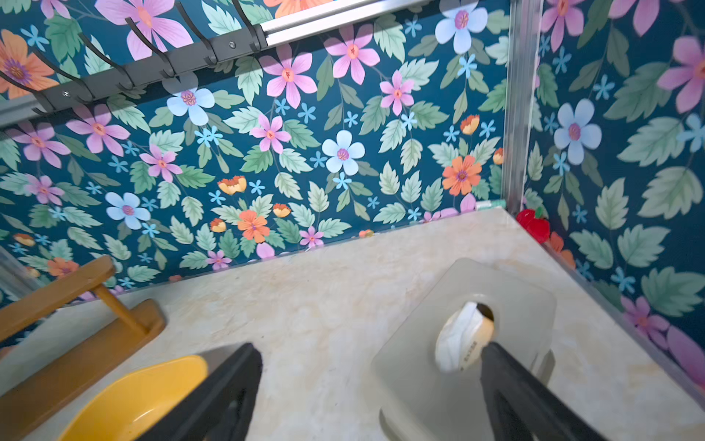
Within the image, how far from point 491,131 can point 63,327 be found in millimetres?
1019

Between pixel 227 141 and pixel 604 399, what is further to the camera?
pixel 227 141

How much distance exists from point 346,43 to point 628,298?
1.808ft

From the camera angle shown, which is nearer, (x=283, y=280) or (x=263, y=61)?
(x=263, y=61)

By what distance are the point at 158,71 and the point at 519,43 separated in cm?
59.5

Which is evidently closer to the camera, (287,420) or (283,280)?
(287,420)

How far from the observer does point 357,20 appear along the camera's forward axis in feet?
1.252

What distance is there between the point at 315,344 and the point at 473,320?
23.5 cm

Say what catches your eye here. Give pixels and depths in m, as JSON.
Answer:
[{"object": "grey-beige box", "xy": [438, 382], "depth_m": 0.208}]

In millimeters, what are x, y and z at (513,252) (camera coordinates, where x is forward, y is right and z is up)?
(433, 275, -57)

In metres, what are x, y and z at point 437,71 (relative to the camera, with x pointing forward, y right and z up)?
(0.438, 0.144, 0.241)

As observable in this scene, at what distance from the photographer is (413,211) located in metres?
0.567

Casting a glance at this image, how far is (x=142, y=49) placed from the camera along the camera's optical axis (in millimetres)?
409

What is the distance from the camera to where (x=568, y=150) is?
1.285 ft

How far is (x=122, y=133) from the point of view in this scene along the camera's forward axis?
1.555 ft

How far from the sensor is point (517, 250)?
0.437 metres

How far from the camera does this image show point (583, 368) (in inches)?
10.69

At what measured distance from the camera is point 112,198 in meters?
0.535
